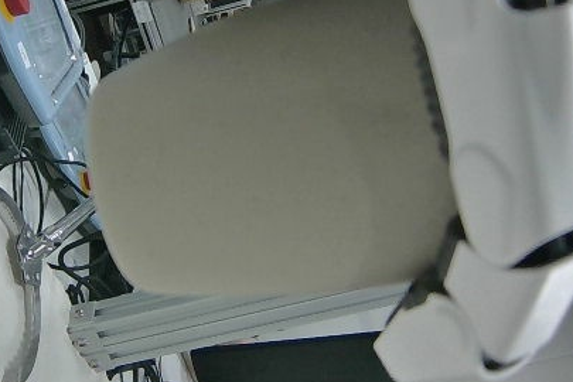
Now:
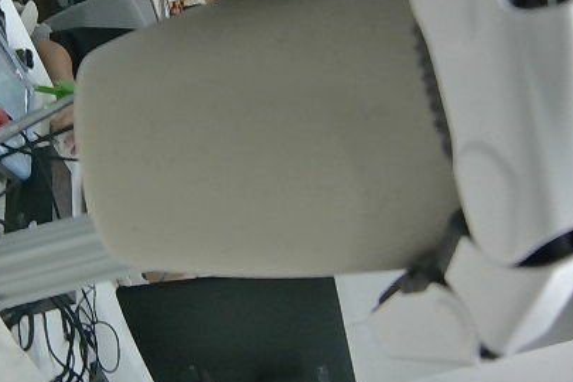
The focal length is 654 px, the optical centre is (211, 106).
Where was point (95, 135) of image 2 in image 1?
moved
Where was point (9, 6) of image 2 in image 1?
[88, 70]
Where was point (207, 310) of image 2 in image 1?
[278, 374]
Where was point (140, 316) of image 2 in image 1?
[215, 380]
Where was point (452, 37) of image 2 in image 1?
on the gripper
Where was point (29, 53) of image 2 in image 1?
hidden
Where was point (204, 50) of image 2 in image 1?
moved
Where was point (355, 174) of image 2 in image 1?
moved
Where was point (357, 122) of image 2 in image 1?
moved
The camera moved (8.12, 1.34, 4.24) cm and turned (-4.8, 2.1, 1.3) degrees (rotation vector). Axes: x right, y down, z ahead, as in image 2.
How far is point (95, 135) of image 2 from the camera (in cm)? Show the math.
In image 1: it moved, so can't triangulate
Estimated depth ≈ 12.6 cm
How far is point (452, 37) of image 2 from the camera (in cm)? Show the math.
In image 1: it moves with the camera, so can't triangulate
Estimated depth ≈ 7.9 cm
